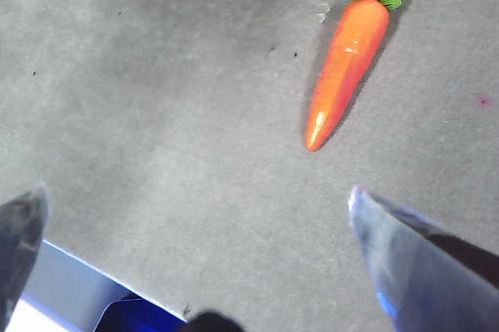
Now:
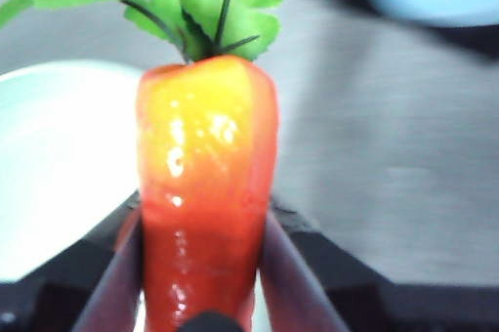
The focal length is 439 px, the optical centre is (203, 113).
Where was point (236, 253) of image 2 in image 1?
moved
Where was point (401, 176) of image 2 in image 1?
[314, 18]
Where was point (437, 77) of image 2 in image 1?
out of view
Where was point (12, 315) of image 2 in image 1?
on the gripper
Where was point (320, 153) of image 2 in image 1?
[274, 17]
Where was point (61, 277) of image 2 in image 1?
on the gripper
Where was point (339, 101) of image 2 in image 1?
out of view
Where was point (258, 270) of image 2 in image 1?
on the gripper
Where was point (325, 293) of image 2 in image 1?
on the gripper
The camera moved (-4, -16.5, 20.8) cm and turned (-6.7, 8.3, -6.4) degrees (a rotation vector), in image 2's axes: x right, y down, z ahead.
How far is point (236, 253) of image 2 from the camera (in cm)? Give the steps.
Match in image 1: it moved, so can't triangulate
Estimated depth ~ 9.8 cm
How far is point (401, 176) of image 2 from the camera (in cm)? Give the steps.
Match in image 1: (314, 18)
Lens distortion: small
Corrected for the turn = (314, 18) rotated by (6.7, -8.3, 6.4) degrees = (263, -24)
Disparity in y = -24 - 176 = -200 px
Pixels from centre = -24 - 113 = -137 px
Depth = (focal length * move down - pixels from centre * move ahead) / disparity = (439 * (-16.5) - (-137) * 20.8) / (-200) = (-7243.5 - (-2849.6)) / (-200) = -4393.9 / (-200) = 22.0 cm
